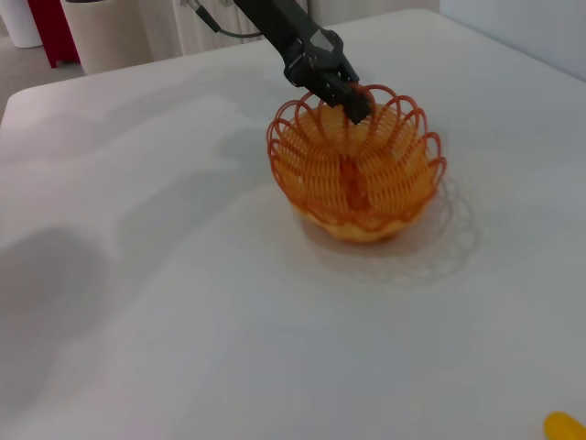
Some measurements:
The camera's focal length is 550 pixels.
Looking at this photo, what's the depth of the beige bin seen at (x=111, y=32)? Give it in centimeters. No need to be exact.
188 centimeters
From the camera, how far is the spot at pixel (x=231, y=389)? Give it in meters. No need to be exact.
0.30 meters
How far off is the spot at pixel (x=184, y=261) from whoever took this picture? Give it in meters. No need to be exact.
0.40 meters
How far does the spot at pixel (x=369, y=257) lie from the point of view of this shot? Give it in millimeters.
381 millimeters
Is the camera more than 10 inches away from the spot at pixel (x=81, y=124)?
Yes
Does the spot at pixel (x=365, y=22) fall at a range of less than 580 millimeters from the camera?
No
